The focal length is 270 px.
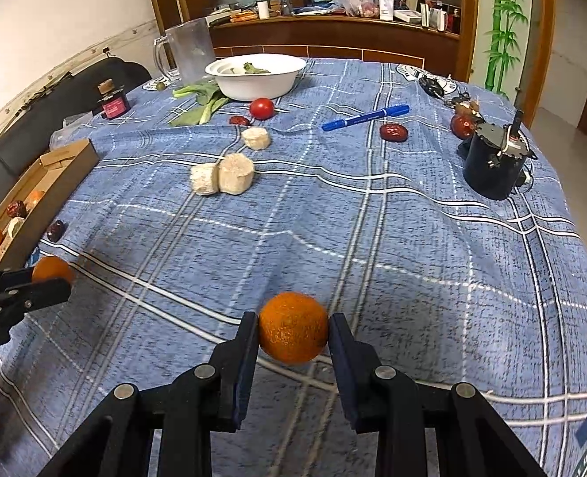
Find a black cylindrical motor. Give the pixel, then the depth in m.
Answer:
(495, 164), 0.165 m

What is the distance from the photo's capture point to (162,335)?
6.12 inches

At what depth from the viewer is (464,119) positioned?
10.42 inches

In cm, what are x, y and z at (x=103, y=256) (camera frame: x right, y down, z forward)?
(-17.2, 1.5, 20.3)

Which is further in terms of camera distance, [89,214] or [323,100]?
[323,100]

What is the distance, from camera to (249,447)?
0.360 feet

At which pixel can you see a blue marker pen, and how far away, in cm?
[364,117], 30.3 cm

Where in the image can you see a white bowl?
(256, 75)

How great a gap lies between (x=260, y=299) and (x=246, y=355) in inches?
3.16

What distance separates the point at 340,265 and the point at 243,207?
0.097 meters

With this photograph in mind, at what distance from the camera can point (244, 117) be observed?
0.336m

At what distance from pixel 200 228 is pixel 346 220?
11.6cm

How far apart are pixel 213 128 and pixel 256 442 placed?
1.049ft

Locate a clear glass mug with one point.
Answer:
(188, 52)

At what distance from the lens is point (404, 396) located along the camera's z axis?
0.064 metres

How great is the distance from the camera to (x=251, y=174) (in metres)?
0.231

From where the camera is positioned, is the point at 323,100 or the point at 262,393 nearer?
the point at 262,393

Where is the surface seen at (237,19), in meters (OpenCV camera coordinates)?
(-0.224, -0.897, 0.822)

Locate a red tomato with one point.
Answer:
[261,108]

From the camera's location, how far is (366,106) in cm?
32.9

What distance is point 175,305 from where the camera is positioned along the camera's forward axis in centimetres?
17.0

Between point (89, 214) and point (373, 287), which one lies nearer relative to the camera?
point (373, 287)
